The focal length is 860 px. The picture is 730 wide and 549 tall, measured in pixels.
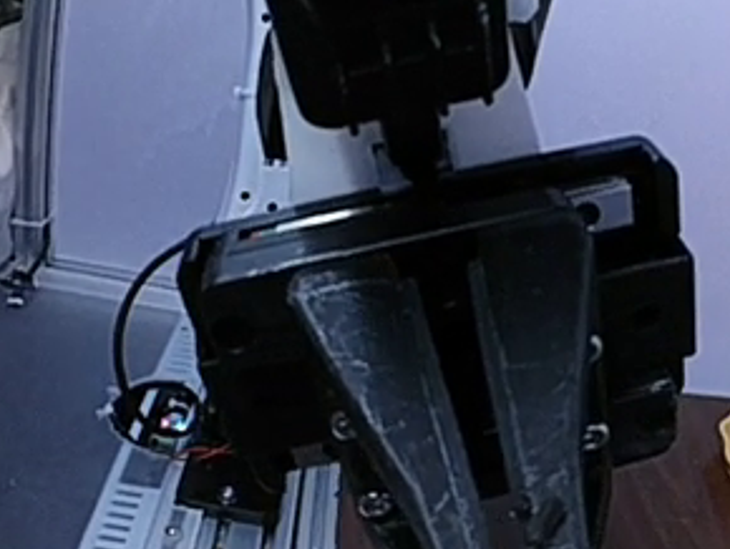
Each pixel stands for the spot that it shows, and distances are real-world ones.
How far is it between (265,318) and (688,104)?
2.200ft

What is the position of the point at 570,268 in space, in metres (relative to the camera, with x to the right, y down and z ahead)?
(0.033, -0.001, 0.137)

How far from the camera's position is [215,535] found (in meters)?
0.523

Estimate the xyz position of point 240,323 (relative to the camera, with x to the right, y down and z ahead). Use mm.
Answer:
(-23, 9, 156)

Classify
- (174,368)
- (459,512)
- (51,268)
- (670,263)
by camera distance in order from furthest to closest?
(51,268) → (174,368) → (670,263) → (459,512)

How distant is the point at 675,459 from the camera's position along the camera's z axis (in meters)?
0.665

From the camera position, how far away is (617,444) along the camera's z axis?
175 millimetres

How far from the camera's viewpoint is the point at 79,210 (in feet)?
2.595

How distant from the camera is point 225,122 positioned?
751 millimetres

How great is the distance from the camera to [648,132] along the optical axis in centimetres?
73.9

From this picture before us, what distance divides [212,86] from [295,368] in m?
0.611

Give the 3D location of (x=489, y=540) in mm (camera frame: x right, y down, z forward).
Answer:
(16, 37, 114)

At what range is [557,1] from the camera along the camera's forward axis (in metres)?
0.696

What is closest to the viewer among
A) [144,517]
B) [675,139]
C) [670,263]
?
[670,263]

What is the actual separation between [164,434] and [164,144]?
0.922 feet

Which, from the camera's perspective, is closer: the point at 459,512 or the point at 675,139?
the point at 459,512

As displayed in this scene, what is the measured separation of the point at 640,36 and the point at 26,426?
1.950 ft

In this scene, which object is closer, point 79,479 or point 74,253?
point 79,479

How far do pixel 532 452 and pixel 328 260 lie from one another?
5.2 centimetres

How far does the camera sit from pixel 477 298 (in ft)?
0.451

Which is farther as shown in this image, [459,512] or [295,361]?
[295,361]

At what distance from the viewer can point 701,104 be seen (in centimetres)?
72.6

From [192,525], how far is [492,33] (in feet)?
1.518
